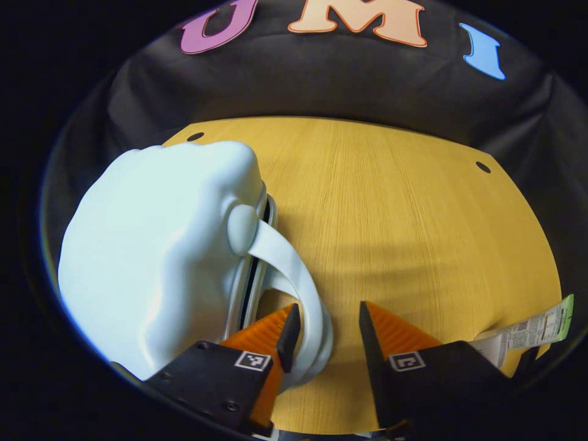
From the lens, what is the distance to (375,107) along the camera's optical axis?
0.411m

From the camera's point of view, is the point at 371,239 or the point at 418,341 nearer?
the point at 418,341

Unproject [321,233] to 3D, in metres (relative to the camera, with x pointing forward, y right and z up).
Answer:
(0.254, 0.035, -0.019)

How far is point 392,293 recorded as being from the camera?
0.631 ft

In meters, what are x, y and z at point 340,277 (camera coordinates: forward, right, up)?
(0.214, 0.053, -0.076)

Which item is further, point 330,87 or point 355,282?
point 330,87

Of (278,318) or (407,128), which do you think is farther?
(407,128)

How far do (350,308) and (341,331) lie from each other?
3.1cm

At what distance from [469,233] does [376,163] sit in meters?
0.228

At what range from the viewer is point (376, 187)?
29.9cm

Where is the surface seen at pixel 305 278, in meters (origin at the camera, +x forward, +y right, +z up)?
(0.132, 0.007, -0.047)

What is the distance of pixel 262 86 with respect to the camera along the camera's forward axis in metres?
0.413

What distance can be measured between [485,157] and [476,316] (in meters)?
0.581

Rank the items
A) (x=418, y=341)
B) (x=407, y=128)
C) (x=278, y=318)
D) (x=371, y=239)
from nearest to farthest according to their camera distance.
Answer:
(x=418, y=341) → (x=278, y=318) → (x=371, y=239) → (x=407, y=128)

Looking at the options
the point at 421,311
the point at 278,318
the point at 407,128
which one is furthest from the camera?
the point at 407,128

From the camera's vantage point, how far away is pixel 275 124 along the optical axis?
466mm

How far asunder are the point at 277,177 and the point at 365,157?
179 millimetres

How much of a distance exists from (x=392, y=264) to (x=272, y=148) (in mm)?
338

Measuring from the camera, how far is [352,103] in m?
0.417

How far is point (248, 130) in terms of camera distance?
1.497ft

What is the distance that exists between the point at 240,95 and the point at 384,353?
0.648 m

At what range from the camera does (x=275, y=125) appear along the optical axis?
460 mm

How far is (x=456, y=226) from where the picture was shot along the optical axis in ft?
0.773
